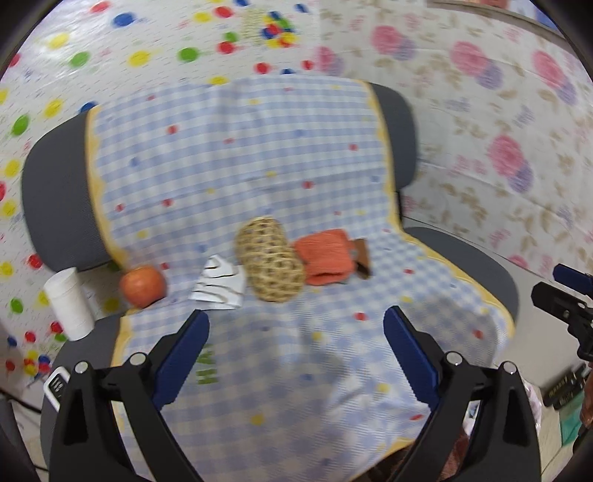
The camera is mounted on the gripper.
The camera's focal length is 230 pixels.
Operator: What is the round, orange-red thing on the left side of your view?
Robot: It looks like an apple.
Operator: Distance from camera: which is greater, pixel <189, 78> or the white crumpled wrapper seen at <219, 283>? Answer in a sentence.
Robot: Seen from the camera, of pixel <189, 78> and the white crumpled wrapper seen at <219, 283> the further one is pixel <189, 78>.
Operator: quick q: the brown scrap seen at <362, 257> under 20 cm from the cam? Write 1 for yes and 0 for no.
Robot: 0
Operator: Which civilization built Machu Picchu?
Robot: The Inca built Machu Picchu.
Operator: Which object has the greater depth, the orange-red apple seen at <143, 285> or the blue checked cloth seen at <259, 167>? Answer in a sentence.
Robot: From the camera's viewpoint, the farther of the orange-red apple seen at <143, 285> and the blue checked cloth seen at <259, 167> is the blue checked cloth.
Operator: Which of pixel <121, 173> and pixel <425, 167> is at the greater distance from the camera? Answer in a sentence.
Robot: Of pixel <121, 173> and pixel <425, 167>, the more distant from the viewpoint is pixel <425, 167>.
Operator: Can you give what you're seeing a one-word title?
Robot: Gingham
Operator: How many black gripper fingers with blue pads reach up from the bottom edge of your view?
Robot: There are two of them.
